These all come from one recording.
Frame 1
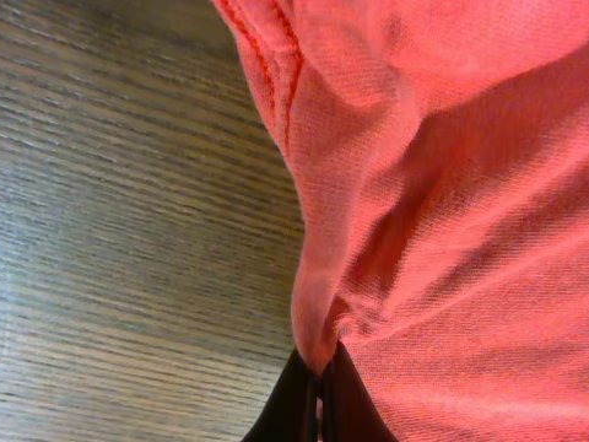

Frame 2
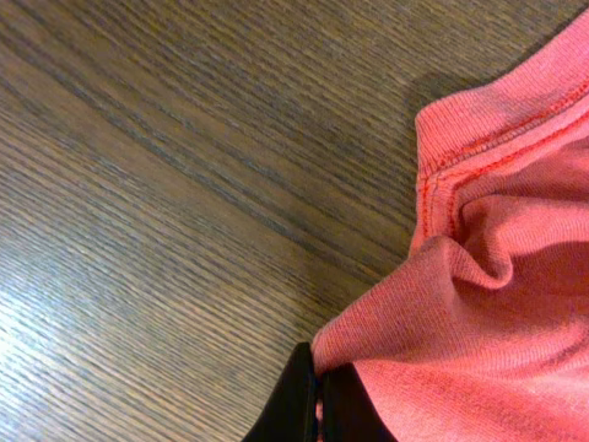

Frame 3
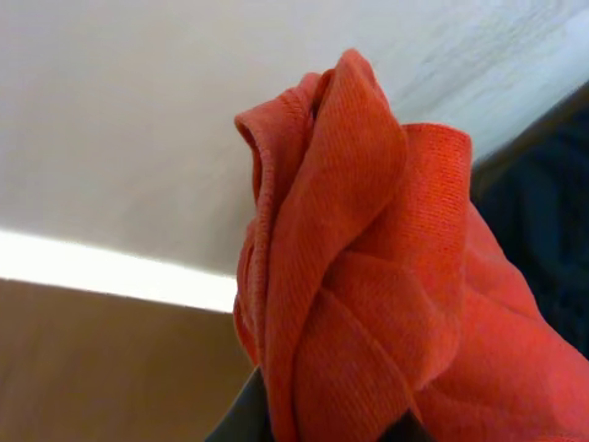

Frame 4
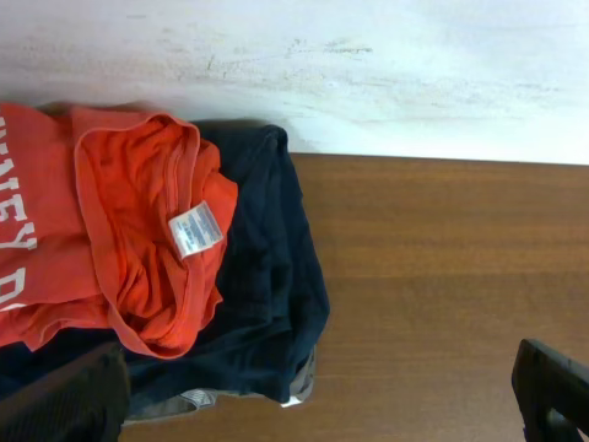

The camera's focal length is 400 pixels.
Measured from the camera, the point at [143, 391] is 313 millimetres away.
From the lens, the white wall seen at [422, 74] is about 342 millimetres away.
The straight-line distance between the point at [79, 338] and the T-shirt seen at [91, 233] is 86 millimetres.
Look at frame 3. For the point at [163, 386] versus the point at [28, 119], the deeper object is the point at [163, 386].
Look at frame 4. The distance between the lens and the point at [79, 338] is 320 millimetres.
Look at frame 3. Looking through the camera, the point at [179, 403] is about 334 millimetres away.
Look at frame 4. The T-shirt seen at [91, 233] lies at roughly 301 millimetres from the camera.
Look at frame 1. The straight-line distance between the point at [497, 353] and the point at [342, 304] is 47 millimetres.
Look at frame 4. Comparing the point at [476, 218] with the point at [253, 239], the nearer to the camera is the point at [253, 239].
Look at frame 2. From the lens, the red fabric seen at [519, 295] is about 112 millimetres away.
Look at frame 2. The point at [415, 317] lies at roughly 105 millimetres from the camera.
